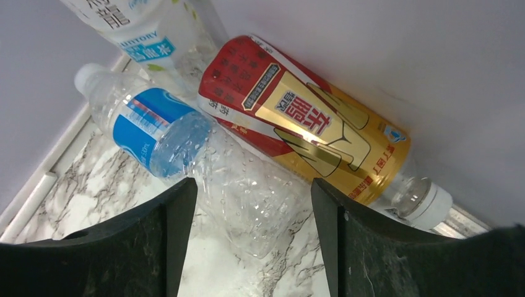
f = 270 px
To bring the blue label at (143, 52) to the bottle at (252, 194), should the robot move it toward the left or the right side of the image?
Options: right | left
=> right
Would the white cap at (427, 216) need to be moved right to sit directly in line with the unmoving gripper?
Options: Yes | No
=> No
Assuming the blue label stays put, should the bottle be carried down or up in the picture to reach it?
Options: up | down
=> up
For moving the white cap at (427, 216) to the blue label, state the direction in the image: up or down.
Options: up | down
=> up
would the gripper's fingertips end up beyond the blue label after going 100 millimetres forward?
Options: No | Yes
=> Yes
